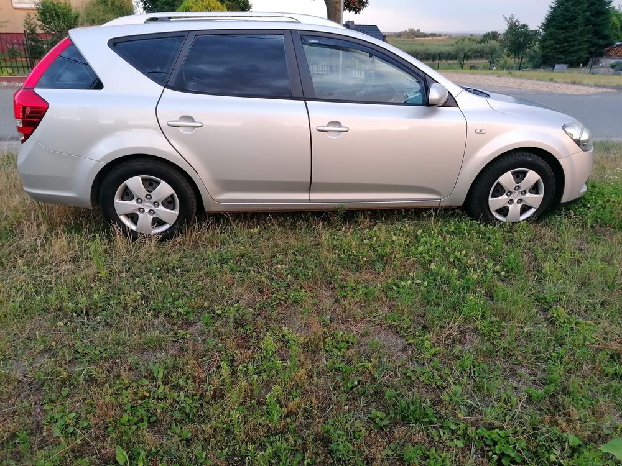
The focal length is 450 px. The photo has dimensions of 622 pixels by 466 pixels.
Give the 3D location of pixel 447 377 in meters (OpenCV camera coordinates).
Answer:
(0.72, 0.77, 2.38)

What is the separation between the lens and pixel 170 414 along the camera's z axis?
7.13 feet

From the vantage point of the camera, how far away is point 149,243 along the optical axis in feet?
11.9

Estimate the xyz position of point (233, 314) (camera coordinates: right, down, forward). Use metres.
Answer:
(-0.49, 0.52, 2.87)

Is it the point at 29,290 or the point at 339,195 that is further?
the point at 339,195

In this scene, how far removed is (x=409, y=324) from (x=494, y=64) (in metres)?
41.5

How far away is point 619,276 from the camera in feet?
10.7

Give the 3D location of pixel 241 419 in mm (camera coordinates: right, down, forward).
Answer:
(-331, 882, 2125)

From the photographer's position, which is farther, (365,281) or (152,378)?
(365,281)

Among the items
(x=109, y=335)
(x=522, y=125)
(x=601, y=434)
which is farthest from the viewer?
(x=522, y=125)

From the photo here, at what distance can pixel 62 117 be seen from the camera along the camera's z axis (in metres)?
3.40

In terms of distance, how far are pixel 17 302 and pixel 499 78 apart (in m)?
26.0

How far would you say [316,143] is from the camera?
11.9 feet

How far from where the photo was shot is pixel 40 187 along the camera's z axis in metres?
3.61

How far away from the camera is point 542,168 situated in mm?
3895

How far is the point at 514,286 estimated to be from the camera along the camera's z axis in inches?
124

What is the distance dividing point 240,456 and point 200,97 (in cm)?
264

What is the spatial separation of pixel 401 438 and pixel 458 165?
2.49 m

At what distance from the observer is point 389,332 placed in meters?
2.75

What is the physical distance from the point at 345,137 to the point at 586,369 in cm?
228

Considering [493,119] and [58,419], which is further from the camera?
[493,119]

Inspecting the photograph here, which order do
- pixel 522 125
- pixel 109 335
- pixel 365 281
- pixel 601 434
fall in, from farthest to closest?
pixel 522 125 > pixel 365 281 > pixel 109 335 > pixel 601 434

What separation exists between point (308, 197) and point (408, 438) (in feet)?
7.36
